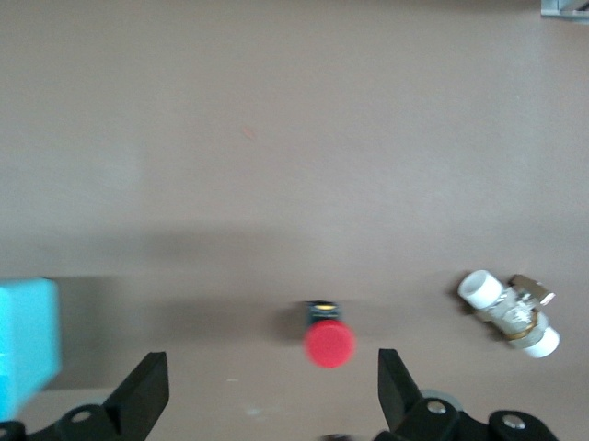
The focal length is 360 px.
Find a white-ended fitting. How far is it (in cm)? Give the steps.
Location: (509, 316)
Edge pixels: (467, 275), (560, 338)
Apparent span = √((560 − 467)² + (338 − 275)²) = 112 px
Actual span ≈ 10.9 cm
Depth = focal length × actual span ÷ apparent span = 360 × 10.9 ÷ 112 = 35.0 cm
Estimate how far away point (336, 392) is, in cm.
37.2
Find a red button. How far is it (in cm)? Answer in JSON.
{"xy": [327, 338], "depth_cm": 29.5}
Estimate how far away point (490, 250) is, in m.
0.374
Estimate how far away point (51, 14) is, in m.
0.342
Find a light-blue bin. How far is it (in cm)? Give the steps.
Location: (27, 344)
Edge pixels: (30, 279), (30, 399)
Apparent span = 399 − 279 = 120 px
Actual span ≈ 10.3 cm
Depth = focal length × actual span ÷ apparent span = 360 × 10.3 ÷ 120 = 30.9 cm
